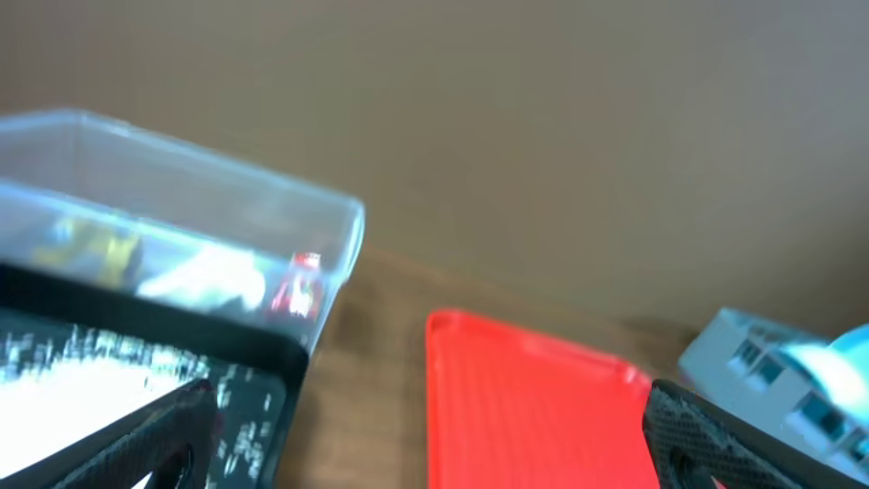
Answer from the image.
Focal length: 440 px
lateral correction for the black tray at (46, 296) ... Left.
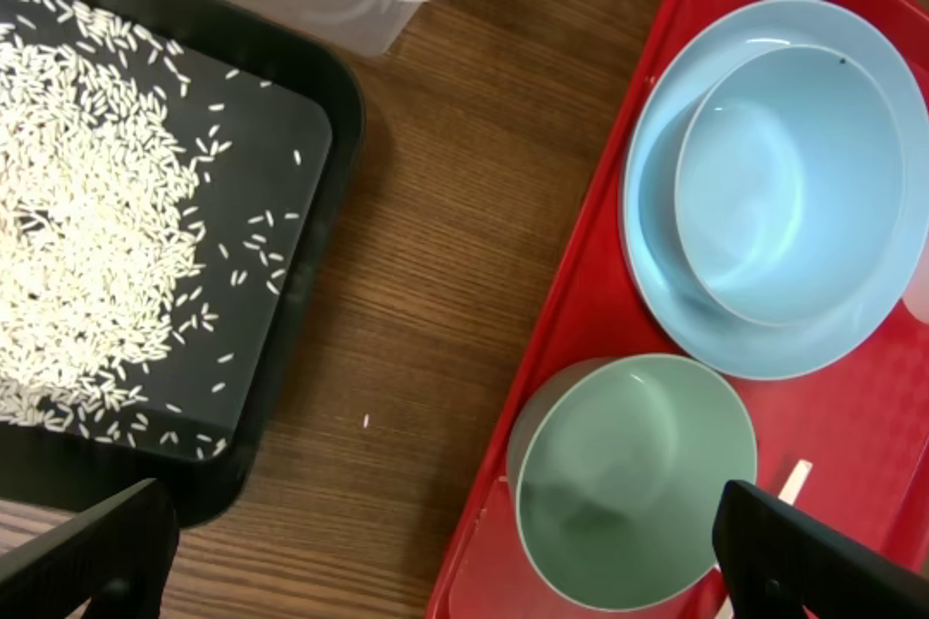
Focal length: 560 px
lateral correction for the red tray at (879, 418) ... Right.
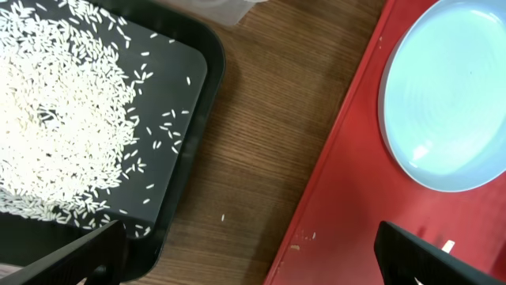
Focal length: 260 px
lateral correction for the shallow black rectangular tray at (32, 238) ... Left.
